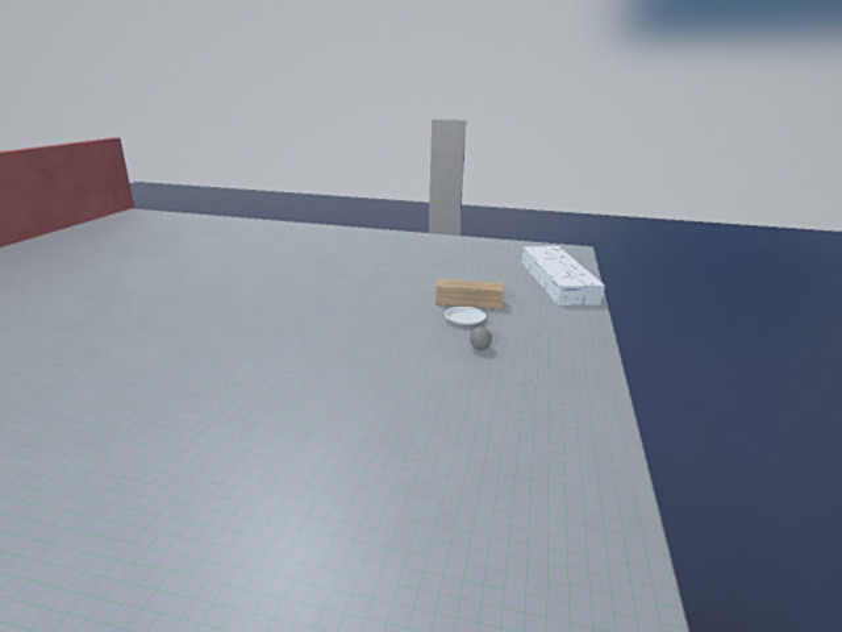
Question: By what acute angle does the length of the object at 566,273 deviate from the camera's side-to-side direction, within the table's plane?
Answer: around 84°

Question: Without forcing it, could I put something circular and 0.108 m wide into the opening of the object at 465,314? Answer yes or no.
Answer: no

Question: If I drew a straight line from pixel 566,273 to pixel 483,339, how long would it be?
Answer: around 0.276 m

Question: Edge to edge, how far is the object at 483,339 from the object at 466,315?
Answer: around 0.045 m

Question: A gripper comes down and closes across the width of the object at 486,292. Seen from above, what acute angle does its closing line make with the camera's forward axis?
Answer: around 8°

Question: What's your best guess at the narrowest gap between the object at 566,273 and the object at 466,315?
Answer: around 0.135 m

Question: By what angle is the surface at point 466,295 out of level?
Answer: around 89°

